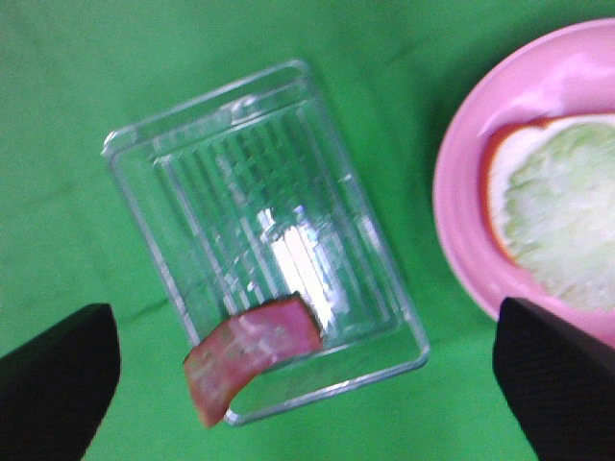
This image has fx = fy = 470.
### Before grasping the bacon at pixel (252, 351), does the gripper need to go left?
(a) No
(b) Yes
b

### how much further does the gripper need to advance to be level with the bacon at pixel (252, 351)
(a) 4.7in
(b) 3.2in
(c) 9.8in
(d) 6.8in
d

